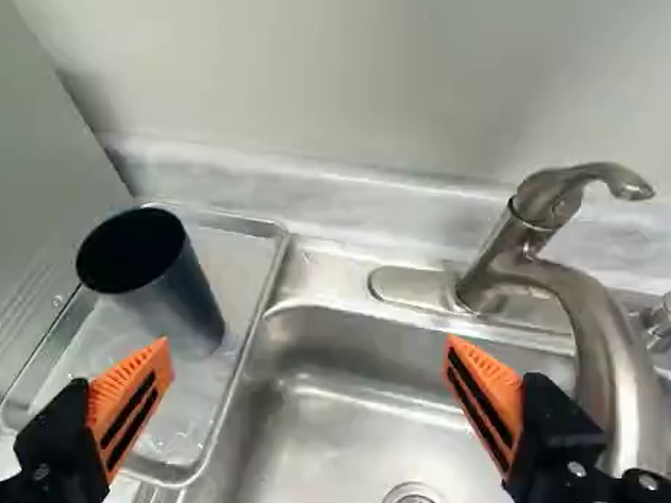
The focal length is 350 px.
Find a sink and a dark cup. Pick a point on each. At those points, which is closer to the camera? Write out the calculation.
Sink: at (326, 463), depth ≈ 52.3 cm
Dark cup: at (171, 292), depth ≈ 28.3 cm
Compare the depths: 28.3 < 52.3
Closer: dark cup
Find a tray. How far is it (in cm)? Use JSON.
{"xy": [239, 260], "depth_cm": 47.3}
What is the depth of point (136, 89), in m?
0.425
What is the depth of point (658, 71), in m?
0.285
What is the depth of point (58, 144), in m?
0.369
